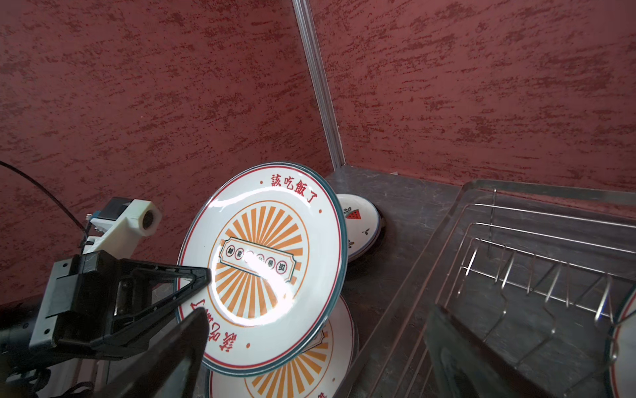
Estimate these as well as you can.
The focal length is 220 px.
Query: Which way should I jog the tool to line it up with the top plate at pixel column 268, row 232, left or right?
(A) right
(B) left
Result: (B)
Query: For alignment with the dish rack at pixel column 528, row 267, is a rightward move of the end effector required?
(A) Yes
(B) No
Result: (A)
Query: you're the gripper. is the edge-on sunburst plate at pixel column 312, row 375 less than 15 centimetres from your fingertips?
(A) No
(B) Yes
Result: (A)
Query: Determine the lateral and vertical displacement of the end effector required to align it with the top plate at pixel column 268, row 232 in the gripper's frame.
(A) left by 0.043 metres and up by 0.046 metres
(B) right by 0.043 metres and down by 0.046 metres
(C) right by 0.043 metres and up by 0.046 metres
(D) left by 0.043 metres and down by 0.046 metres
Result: (D)
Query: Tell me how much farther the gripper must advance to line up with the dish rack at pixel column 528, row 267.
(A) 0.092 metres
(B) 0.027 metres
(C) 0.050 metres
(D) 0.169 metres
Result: (D)
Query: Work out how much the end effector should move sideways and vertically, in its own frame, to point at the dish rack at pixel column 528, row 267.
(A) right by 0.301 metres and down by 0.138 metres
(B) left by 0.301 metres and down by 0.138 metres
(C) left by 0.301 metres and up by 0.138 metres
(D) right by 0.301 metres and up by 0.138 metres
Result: (A)
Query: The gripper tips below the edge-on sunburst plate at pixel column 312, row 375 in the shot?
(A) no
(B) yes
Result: (A)
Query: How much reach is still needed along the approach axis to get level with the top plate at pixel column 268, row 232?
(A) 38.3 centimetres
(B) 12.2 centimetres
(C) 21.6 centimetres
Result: (B)
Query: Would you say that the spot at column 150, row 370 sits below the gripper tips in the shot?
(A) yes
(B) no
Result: (A)
